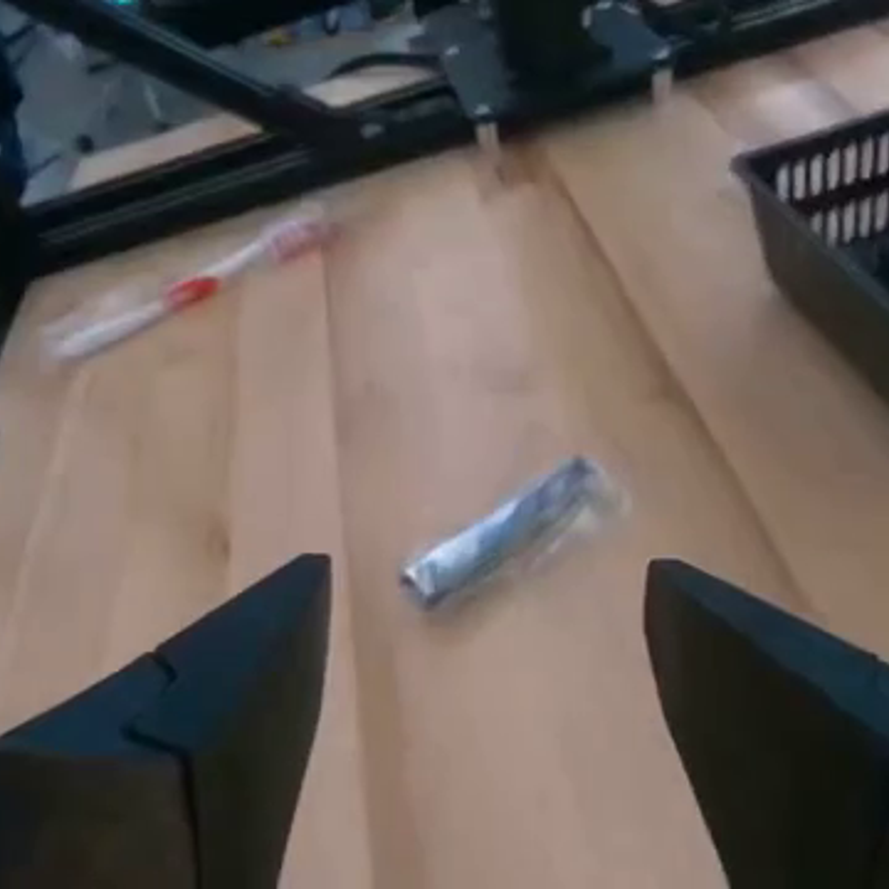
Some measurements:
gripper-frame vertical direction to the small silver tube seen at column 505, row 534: down
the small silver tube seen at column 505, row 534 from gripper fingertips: 0.16 meters
